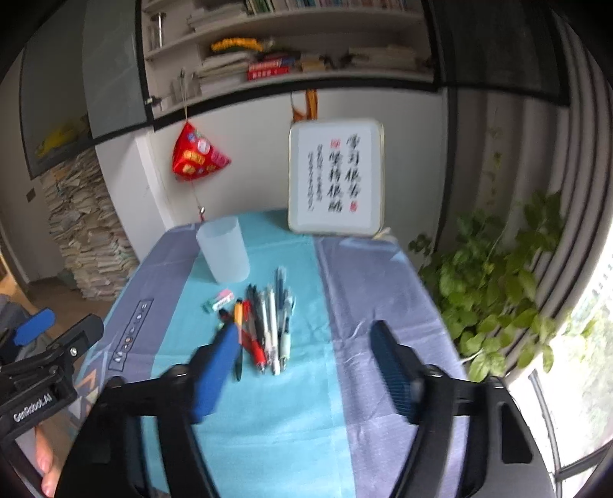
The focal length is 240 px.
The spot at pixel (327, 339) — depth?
I'd say 27.7 centimetres.
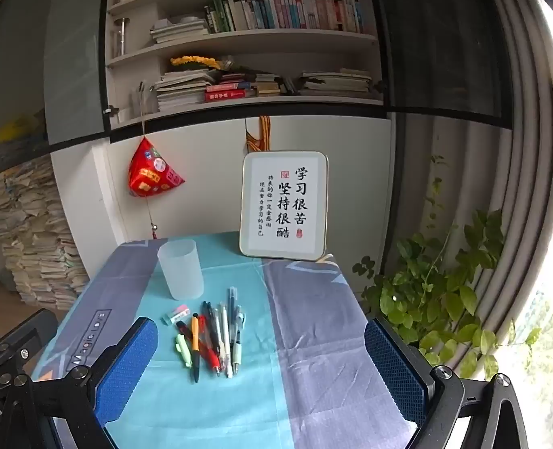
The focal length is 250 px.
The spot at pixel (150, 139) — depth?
I'd say 73.5 centimetres.
